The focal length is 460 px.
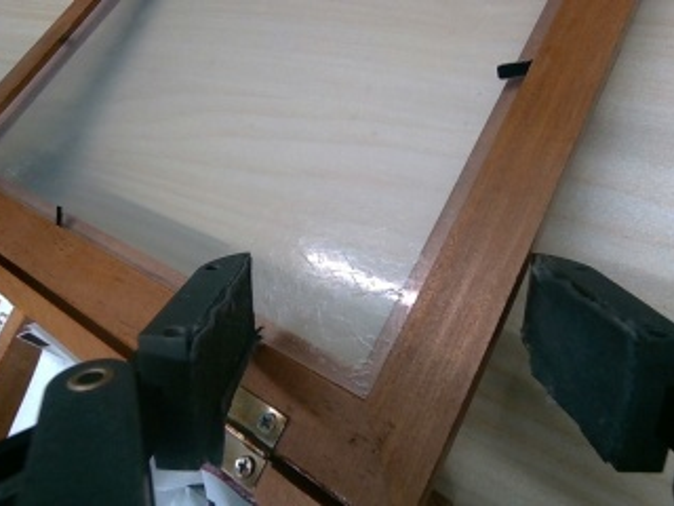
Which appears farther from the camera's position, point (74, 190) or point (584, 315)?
point (74, 190)

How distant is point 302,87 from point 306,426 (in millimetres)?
141

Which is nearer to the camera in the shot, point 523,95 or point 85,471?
point 85,471

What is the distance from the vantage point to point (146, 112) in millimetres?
228

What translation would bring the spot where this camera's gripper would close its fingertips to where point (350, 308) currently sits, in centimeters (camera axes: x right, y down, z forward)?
(-0.7, 1.2, 3.8)

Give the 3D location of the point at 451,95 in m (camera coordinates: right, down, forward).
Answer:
(0.040, -0.054, 0.157)

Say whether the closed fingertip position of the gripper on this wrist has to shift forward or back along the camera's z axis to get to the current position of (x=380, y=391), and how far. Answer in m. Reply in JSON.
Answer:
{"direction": "back", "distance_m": 0.021}

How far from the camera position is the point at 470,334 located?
90mm

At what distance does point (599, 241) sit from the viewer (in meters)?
0.12

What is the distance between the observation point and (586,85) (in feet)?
0.35

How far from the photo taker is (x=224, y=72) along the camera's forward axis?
21.2 cm

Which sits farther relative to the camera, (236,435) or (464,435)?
(464,435)

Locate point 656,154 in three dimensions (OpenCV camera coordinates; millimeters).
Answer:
(89, -27, 124)

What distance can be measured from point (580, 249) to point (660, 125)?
4.2 cm

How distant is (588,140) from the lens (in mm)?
133

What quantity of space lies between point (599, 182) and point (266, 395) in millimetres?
108

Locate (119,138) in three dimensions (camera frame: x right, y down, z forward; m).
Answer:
(-0.110, -0.058, 0.233)

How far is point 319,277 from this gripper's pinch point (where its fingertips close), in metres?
0.05

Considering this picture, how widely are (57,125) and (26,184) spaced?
0.123ft

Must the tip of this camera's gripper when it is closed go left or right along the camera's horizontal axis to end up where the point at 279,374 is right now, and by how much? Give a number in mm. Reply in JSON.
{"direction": "left", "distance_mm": 23}

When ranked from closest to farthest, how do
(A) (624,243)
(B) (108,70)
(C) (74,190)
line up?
(A) (624,243) < (C) (74,190) < (B) (108,70)

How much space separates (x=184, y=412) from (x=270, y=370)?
0.02 m

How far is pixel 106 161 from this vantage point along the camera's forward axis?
0.23 m

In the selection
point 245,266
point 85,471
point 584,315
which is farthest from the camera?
point 245,266

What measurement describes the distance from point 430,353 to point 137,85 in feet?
0.72

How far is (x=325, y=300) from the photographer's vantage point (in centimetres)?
15.5

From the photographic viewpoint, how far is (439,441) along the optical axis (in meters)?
0.08
